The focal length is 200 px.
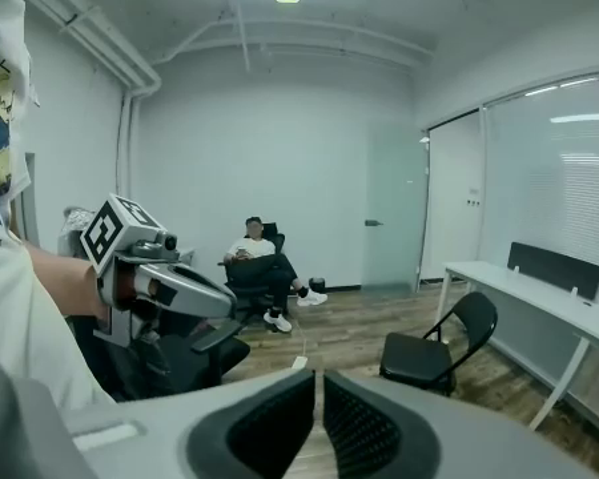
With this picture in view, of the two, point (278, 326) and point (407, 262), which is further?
point (407, 262)

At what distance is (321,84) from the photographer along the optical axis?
2323 millimetres

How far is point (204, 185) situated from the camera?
2.381 m

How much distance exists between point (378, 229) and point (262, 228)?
1.442 m

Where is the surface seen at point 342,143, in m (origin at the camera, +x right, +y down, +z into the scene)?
(0.520, -1.221, 2.410)

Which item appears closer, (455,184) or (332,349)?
(332,349)

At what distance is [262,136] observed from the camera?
2.361 meters

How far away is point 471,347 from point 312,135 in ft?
8.398

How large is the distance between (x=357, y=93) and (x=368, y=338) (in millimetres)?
2953

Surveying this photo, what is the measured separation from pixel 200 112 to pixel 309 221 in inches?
77.83

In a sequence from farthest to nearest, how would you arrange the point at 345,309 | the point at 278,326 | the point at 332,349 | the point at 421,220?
1. the point at 421,220
2. the point at 345,309
3. the point at 278,326
4. the point at 332,349

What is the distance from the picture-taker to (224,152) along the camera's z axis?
2.354 m

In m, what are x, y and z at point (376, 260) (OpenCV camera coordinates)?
(1.005, 0.257, 2.511)

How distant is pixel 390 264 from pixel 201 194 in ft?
8.475

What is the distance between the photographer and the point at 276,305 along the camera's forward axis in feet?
6.080

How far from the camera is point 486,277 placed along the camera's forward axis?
1.062 metres

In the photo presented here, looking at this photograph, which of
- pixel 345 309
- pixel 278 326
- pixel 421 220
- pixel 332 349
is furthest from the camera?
pixel 421 220

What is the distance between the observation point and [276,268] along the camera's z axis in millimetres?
1880

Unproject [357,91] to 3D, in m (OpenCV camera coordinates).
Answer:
(0.718, -1.999, 2.355)

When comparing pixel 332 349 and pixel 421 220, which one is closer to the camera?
pixel 332 349

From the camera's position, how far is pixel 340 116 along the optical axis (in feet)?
7.789

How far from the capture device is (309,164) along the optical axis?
2428mm

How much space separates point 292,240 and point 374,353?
161.6 centimetres
